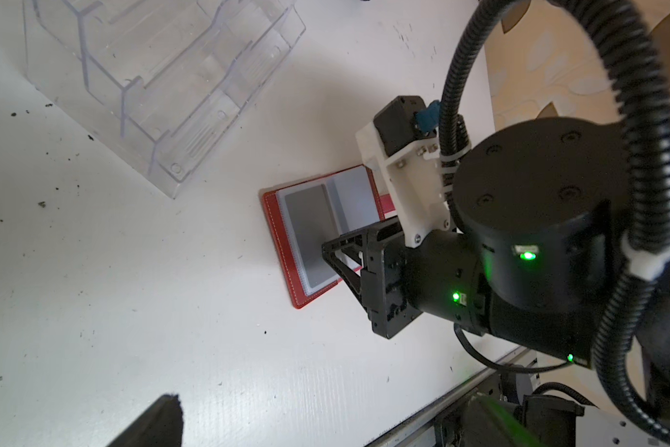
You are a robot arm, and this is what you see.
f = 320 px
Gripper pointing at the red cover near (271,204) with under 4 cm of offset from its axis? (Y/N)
N
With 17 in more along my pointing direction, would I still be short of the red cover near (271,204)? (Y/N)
N
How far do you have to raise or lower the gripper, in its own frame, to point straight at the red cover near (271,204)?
down: 2.5 cm
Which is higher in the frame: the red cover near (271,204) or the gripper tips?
the red cover near (271,204)
